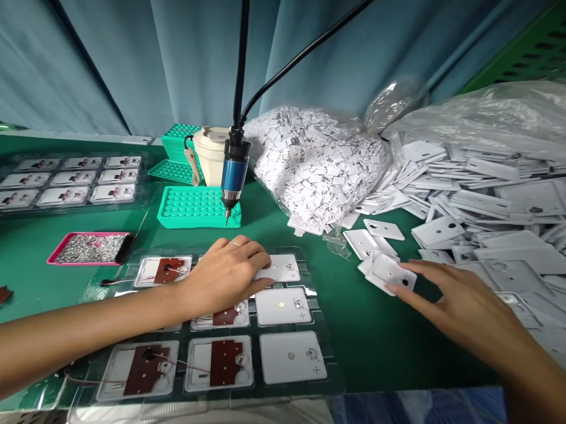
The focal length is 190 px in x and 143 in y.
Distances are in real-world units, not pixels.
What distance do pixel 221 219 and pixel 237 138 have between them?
16.7 cm

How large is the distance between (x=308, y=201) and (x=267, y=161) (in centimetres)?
13.0

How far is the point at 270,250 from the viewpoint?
0.312 m

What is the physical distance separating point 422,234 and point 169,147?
0.577m

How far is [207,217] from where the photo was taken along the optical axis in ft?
0.951

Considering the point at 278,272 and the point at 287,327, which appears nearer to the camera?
the point at 287,327

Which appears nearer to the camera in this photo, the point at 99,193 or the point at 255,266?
the point at 255,266

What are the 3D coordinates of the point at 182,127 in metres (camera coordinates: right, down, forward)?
(-0.233, -0.264, 0.404)

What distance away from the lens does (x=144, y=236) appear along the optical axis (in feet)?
0.916

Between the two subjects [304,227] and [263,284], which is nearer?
[263,284]

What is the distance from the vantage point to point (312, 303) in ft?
0.882

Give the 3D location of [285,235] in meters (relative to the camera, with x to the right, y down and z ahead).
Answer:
(0.002, 0.059, 0.358)

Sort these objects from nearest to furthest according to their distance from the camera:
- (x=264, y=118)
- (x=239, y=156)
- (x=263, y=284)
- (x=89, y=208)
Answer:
(x=239, y=156), (x=263, y=284), (x=89, y=208), (x=264, y=118)

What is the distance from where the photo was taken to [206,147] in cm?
28.1

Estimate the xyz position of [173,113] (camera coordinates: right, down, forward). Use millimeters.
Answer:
(-282, -342, 442)

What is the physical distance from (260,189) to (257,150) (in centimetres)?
11.1

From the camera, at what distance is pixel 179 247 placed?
11.22 inches

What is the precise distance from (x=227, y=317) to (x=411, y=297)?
234 mm

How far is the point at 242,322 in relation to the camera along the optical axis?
8.88 inches

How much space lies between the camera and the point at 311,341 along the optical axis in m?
0.231

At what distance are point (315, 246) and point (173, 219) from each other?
0.826 feet

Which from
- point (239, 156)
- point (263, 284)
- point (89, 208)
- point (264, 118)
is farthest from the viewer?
point (264, 118)

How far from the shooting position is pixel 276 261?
0.955 ft
